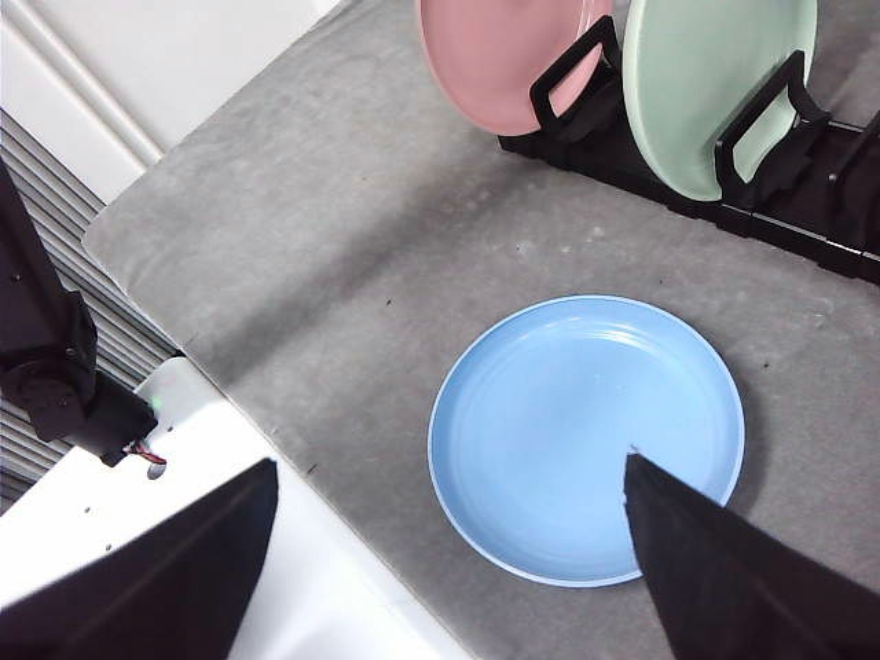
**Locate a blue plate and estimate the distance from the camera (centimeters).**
(585, 440), 41 cm

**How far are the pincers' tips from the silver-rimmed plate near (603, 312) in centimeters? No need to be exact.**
no silver-rimmed plate in this image

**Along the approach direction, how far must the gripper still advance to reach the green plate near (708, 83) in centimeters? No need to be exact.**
37 cm

